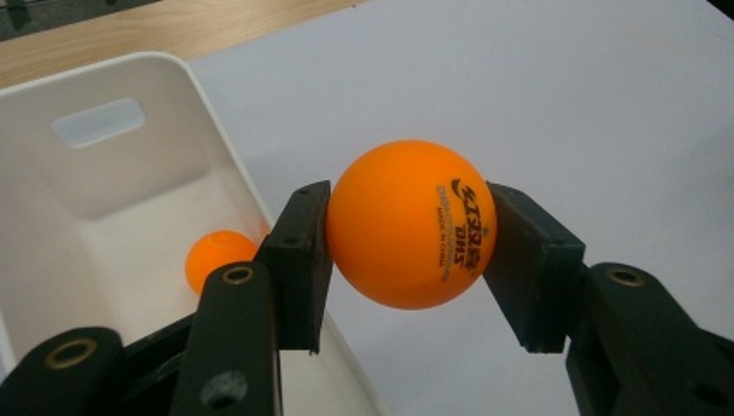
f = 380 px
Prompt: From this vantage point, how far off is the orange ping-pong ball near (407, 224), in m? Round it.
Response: 0.08 m.

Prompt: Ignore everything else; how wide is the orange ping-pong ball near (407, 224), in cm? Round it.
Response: 4 cm.

